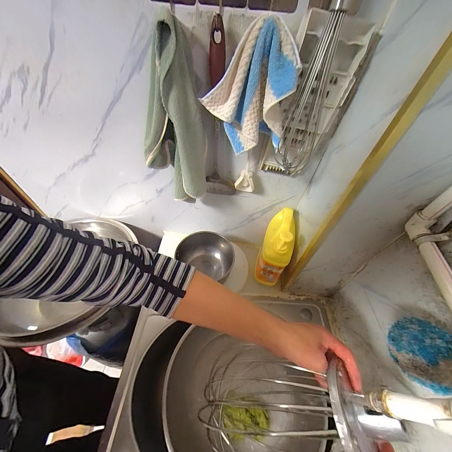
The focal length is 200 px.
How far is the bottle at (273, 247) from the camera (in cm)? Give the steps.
Edges: (290, 207), (264, 285)
Actual size ~ 22.4 cm
Apparent size = sqrt((290 - 264)**2 + (285 - 207)**2) = 82 px
Distance from the camera = focal length * actual size / apparent size = 200 * 22.4 / 82 = 54.6 cm
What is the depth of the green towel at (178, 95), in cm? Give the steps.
Edges: (175, 16), (175, 199)
Actual size ~ 33.9 cm
Apparent size = 199 - 16 = 183 px
Distance from the camera = focal length * actual size / apparent size = 200 * 33.9 / 183 = 37.0 cm
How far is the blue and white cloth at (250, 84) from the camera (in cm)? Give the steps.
Edges: (293, 36), (226, 135)
Actual size ~ 19.7 cm
Apparent size = sqrt((293 - 226)**2 + (135 - 36)**2) = 120 px
Distance from the camera = focal length * actual size / apparent size = 200 * 19.7 / 120 = 32.8 cm
